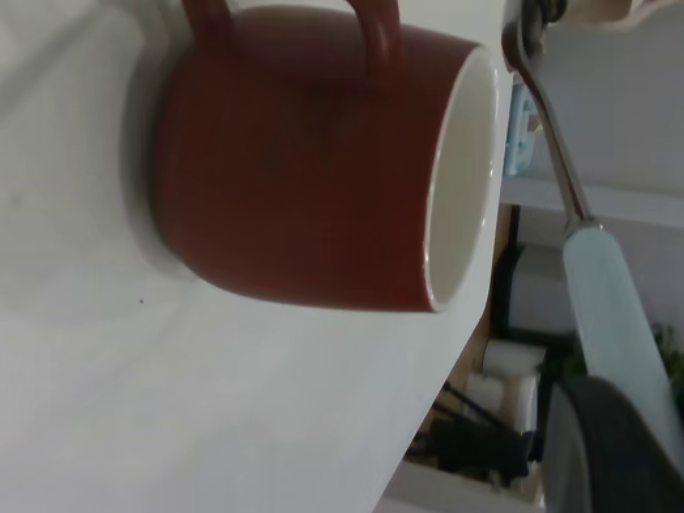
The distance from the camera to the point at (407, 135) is 20.8 centimetres.
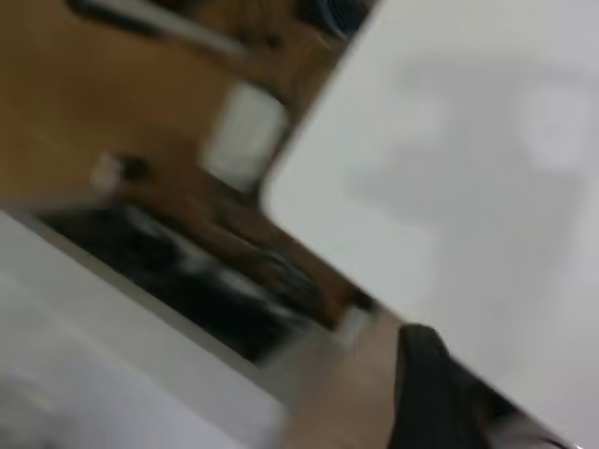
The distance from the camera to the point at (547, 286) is 42.2 centimetres.
